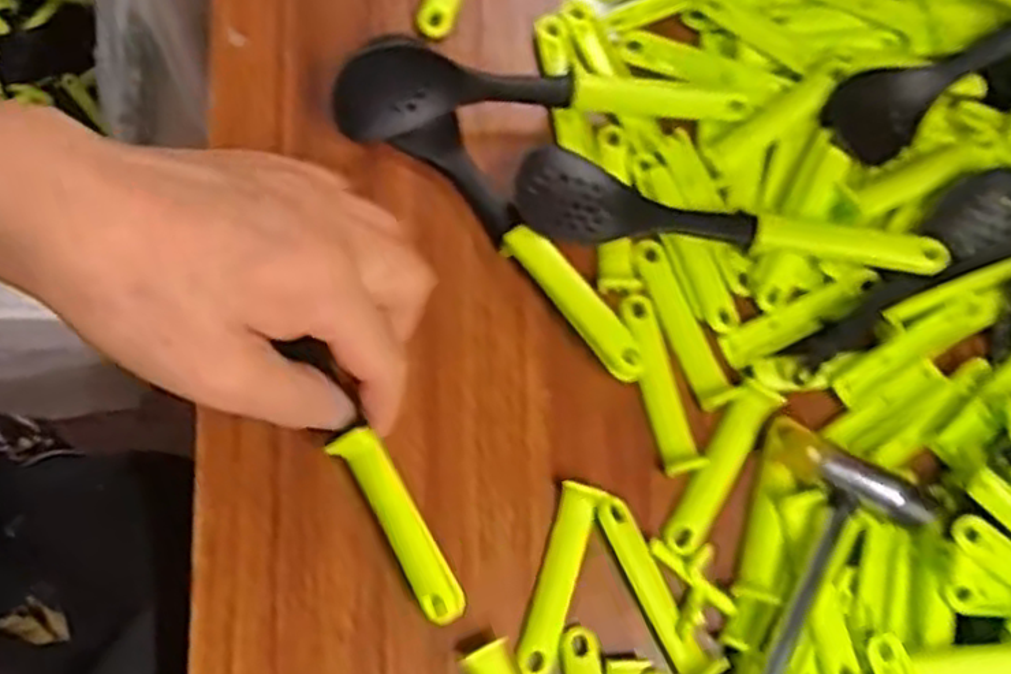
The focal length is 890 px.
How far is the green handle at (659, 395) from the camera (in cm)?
36.4
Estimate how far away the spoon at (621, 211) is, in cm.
37.3
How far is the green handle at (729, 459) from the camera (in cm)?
35.9
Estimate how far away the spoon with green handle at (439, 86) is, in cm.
36.8
